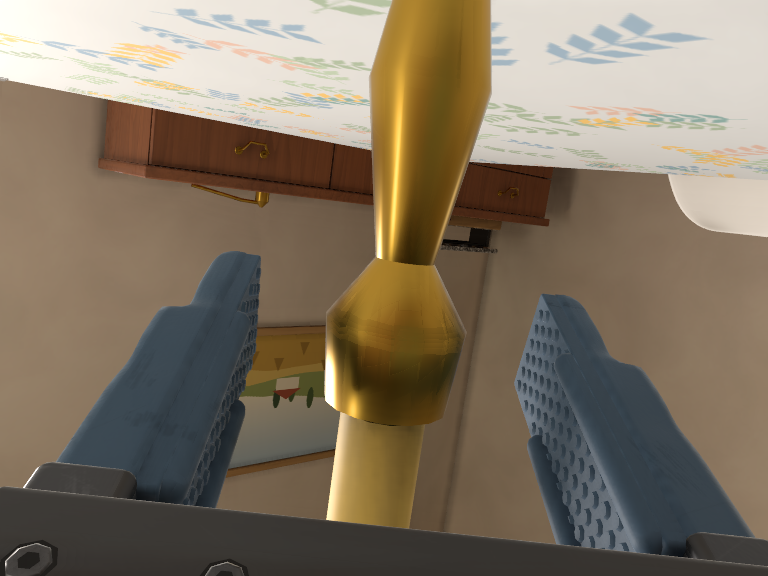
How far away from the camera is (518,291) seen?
106.65 inches

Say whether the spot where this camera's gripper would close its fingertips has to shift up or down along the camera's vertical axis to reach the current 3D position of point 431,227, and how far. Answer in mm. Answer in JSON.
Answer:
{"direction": "up", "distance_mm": 22}

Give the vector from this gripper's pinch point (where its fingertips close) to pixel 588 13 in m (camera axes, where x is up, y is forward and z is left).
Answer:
(0.123, 0.098, -0.082)

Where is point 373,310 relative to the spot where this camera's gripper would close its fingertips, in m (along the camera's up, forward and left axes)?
(0.004, -0.022, 0.005)

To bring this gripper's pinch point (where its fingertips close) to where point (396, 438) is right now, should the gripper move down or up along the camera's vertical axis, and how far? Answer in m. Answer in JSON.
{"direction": "down", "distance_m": 0.026}

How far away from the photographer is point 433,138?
127mm

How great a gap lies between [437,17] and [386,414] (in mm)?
84

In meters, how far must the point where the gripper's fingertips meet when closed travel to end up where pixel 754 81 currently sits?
0.282

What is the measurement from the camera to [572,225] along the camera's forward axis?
8.185 ft

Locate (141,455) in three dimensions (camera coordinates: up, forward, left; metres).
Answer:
(-0.023, 0.082, 0.033)

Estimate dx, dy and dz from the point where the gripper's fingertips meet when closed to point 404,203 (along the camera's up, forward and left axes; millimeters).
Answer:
(27, -21, -2)

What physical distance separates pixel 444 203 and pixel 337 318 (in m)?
0.035

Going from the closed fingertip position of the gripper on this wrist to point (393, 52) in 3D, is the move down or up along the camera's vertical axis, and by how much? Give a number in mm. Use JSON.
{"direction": "up", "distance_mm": 58}

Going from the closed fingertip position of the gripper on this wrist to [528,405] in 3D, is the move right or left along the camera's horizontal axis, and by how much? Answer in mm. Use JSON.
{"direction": "right", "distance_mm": 33}

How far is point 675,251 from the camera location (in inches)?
85.14

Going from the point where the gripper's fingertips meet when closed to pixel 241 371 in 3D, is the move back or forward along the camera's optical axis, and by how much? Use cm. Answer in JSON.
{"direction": "back", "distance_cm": 2.0}

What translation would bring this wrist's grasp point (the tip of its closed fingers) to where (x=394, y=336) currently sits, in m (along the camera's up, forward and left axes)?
(-0.002, -0.025, 0.000)

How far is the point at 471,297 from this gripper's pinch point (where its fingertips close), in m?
2.715

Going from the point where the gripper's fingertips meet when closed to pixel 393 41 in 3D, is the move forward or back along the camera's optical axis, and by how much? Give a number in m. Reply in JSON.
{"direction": "back", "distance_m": 0.027}
